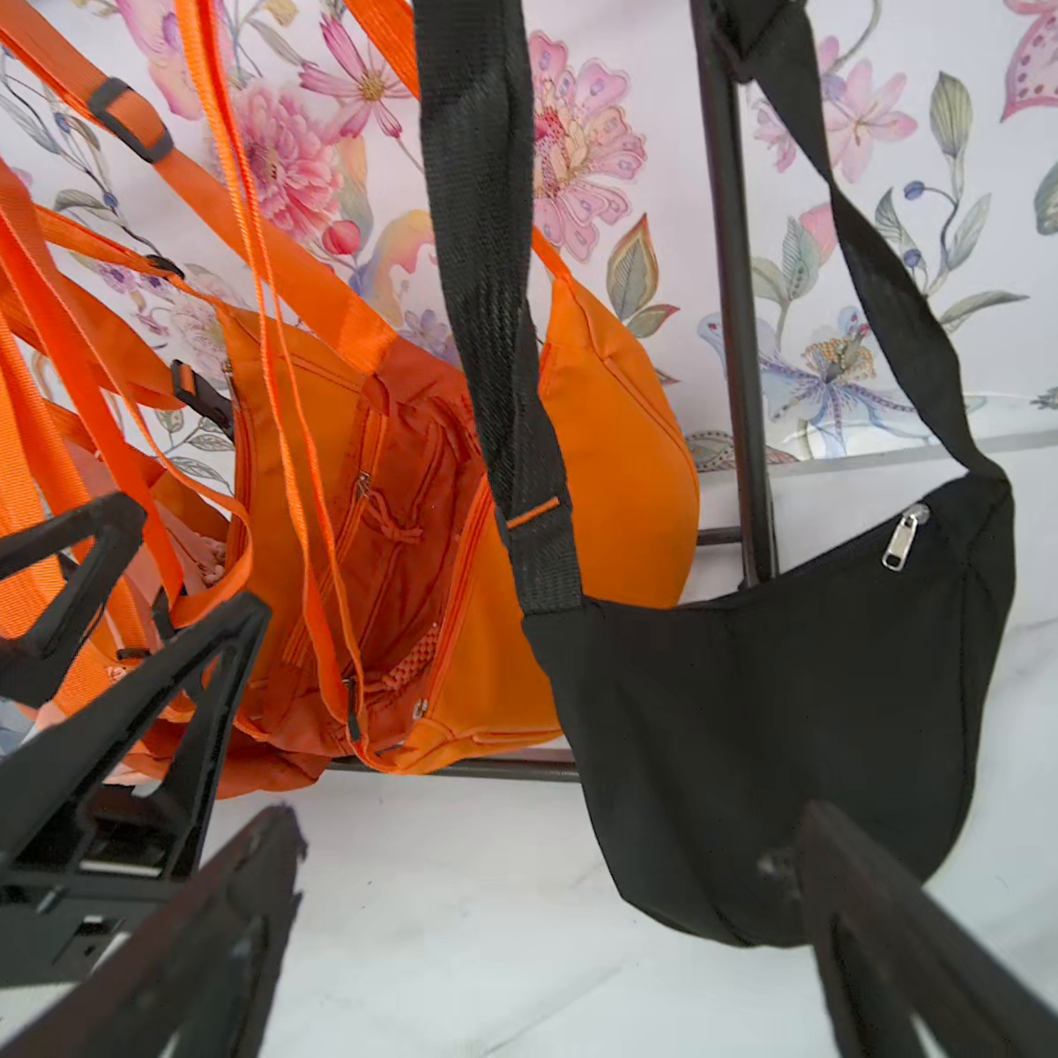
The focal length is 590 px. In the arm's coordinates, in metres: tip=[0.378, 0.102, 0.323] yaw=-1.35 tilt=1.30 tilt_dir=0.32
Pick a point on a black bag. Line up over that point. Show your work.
Black bag: pixel (771, 714)
Going straight down, the gripper lands: below the image
Offset right in the image ≈ 0.050 m
Offset up in the image ≈ 0.127 m
Image right, in the arm's axes = (cos(yaw), sin(yaw)) = (cos(-1.35), sin(-1.35)) = (0.219, -0.976)
Image up, in the arm's axes = (-sin(yaw), cos(yaw)) = (0.976, 0.219)
Move = offset right × image right + offset up × image up = 0.050 × (0.219, -0.976) + 0.127 × (0.976, 0.219) = (0.135, -0.021) m
Target = tip + move = (0.378, 0.102) + (0.135, -0.021) = (0.513, 0.081) m
Distance to move = √(0.135² + (-0.021)²) = 0.137 m
Lined up already (within 0.02 m)? 0.137 ≥ 0.02, so no
